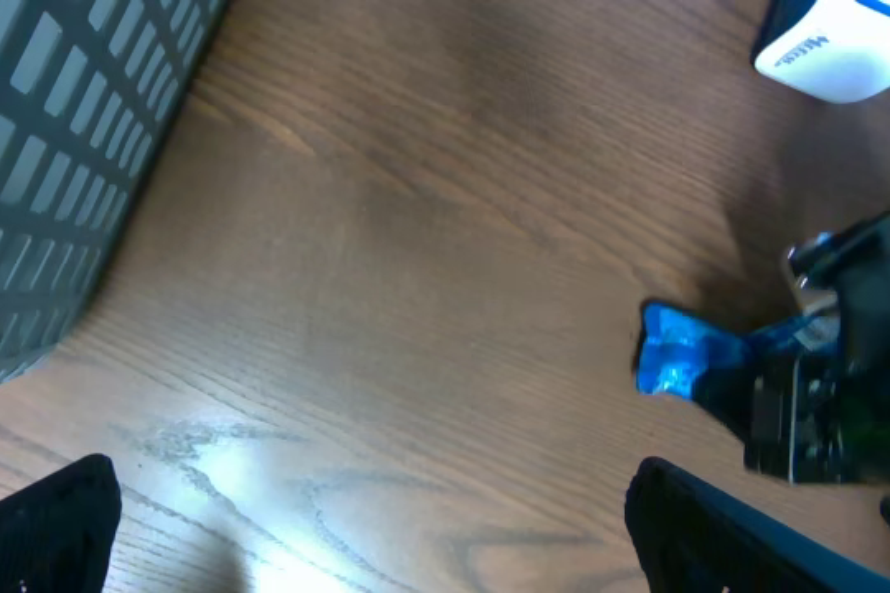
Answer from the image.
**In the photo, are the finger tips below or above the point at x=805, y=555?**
Above.

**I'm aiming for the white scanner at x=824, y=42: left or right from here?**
Right.

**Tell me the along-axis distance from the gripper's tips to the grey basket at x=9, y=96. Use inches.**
4.6 inches.

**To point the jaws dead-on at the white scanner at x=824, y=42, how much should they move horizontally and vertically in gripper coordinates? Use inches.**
11.9 inches to the right and 2.8 inches up.

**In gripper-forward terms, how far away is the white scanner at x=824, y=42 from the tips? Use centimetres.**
32.0 centimetres.

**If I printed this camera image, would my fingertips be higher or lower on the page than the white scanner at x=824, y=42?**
Lower.

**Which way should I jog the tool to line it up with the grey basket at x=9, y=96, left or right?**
Left.

